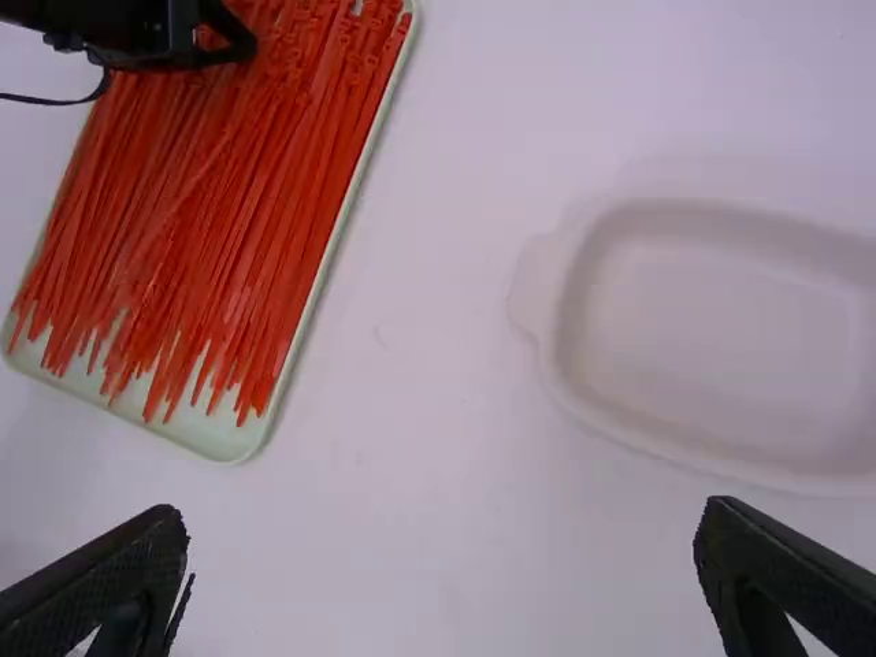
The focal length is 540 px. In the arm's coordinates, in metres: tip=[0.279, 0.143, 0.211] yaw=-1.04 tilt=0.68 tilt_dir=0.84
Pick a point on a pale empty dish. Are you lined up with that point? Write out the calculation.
Pale empty dish: pixel (711, 314)
Spot straight below the gripper: (542, 465)
Offset right in the picture ≈ 0.104 m
Offset up in the picture ≈ 0.088 m
Picture right, in the arm's axes = (cos(yaw), sin(yaw)) = (cos(-1.04), sin(-1.04)) = (0.506, -0.862)
Picture up, in the arm's axes = (-sin(yaw), cos(yaw)) = (0.862, 0.506)
Move = offset right · picture right + offset up · picture up = 0.104 · (0.506, -0.862) + 0.088 · (0.862, 0.506) = (0.128, -0.045) m
New position = tip + move = (0.279, 0.143) + (0.128, -0.045) = (0.407, 0.098) m
Length of the move = √(0.128² + (-0.045)²) = 0.136 m
Lined up (within 0.02 m)? 0.136 ≥ 0.02, so no
